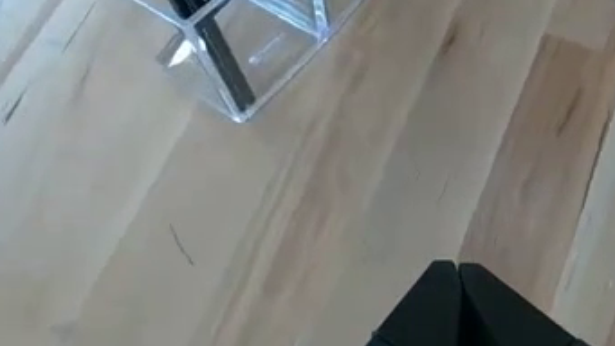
Operator: What's the distance to point (597, 310) from the camera position, in meters? Round it.
Robot: Point (597, 310) is at a depth of 0.22 m.
Operator: What's the camera depth reading for point (132, 81), in meters? Round it.
Robot: The distance from the camera to point (132, 81) is 0.29 m.
Operator: In this photo, does point (119, 186) lie less than 0.4 m from the point the shot was taken from? Yes or no?
Robot: yes
